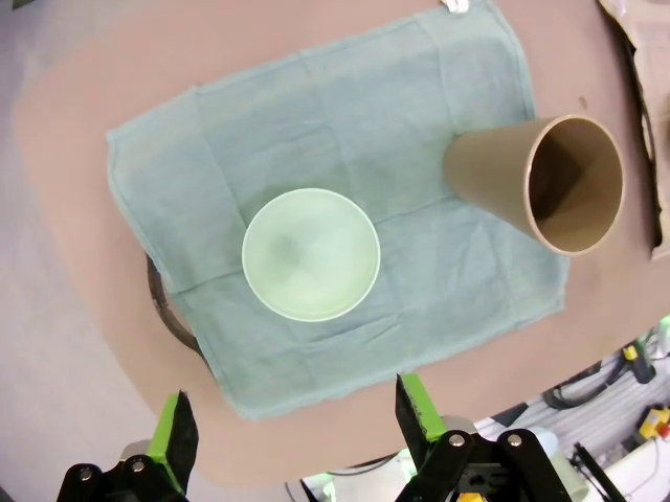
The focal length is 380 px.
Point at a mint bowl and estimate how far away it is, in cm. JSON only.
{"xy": [311, 254], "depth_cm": 35.7}
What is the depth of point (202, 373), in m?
0.408
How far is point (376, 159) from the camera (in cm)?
33.8
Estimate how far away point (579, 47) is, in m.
0.308
